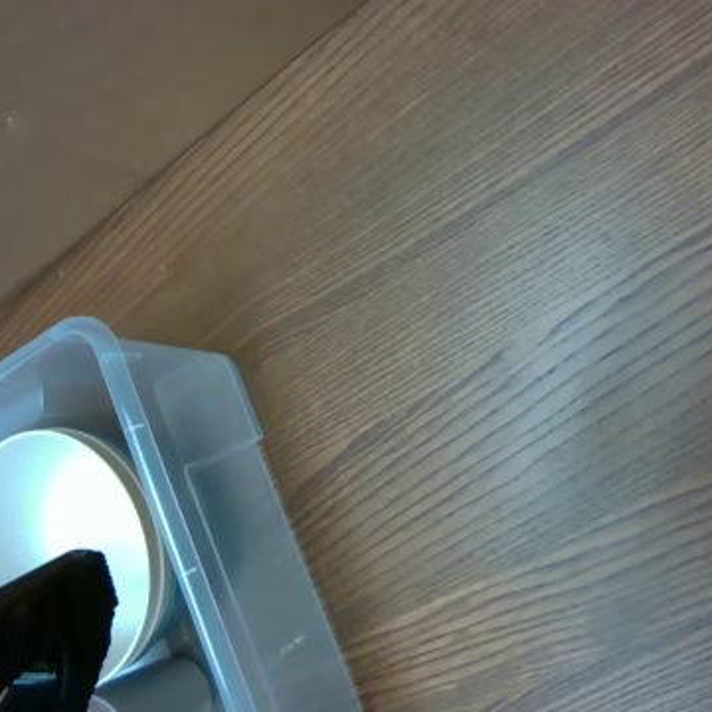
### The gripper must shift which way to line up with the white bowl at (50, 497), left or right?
left

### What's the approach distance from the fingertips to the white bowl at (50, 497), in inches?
11.2 in

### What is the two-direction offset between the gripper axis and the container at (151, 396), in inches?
left: 5.7 in, down: 3.9 in

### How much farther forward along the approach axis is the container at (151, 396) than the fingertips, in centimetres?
24.2 cm

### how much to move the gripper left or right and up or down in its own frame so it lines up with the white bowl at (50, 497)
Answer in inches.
left: 9.7 in, down: 7.9 in

